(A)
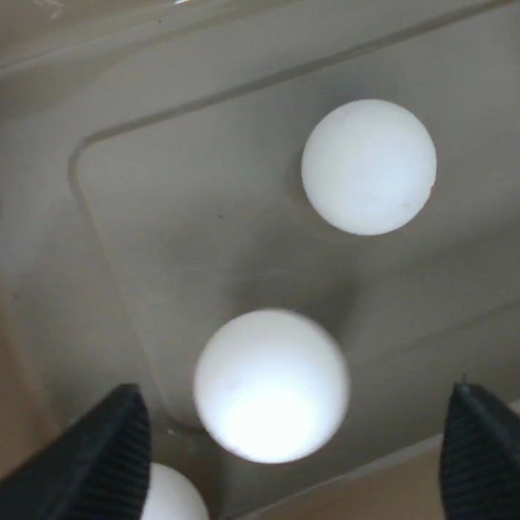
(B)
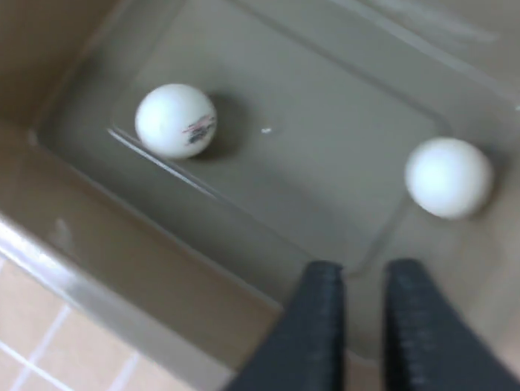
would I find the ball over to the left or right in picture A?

right

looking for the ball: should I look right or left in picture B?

right

